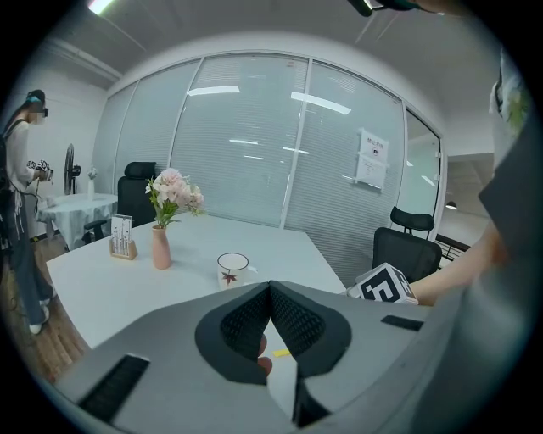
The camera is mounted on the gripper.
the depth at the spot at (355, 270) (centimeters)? 114.6 cm from the camera.
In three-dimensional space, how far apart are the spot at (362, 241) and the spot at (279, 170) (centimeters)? The distance is about 102.8 cm.
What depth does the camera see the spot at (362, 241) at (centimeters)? The spot at (362, 241) sits about 108.5 cm away.
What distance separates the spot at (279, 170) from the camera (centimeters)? Looks like 97.0 cm.
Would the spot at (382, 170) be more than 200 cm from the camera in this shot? No.
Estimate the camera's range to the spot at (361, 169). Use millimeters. Around 948 mm.
